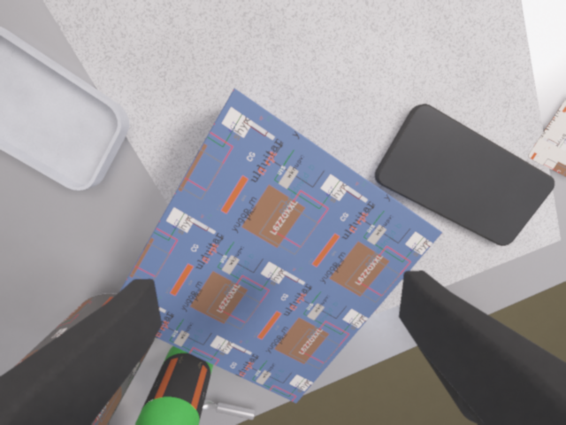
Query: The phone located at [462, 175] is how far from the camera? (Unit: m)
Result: Estimated at 0.226 m.
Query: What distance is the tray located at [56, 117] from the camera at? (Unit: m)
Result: It's 0.207 m away.
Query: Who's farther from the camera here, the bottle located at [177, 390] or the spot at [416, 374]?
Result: I think the spot at [416, 374].
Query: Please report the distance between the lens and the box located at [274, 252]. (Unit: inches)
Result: It's roughly 7.4 in from the lens.
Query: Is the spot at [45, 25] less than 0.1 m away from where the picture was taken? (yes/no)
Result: No
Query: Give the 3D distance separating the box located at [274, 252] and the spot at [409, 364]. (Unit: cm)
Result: About 147.8 cm.
